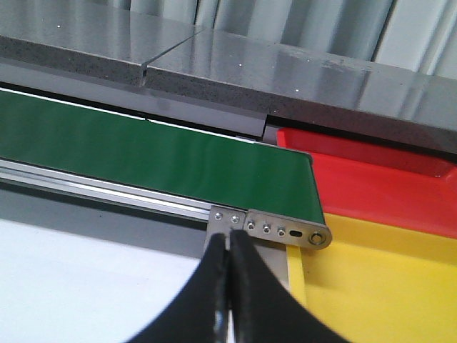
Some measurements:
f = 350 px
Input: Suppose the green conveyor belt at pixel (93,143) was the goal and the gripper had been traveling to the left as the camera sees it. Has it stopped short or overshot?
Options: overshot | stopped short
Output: stopped short
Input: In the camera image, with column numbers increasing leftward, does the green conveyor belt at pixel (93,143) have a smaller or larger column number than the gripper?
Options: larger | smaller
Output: larger
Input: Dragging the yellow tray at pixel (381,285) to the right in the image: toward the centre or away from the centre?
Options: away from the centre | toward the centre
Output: away from the centre
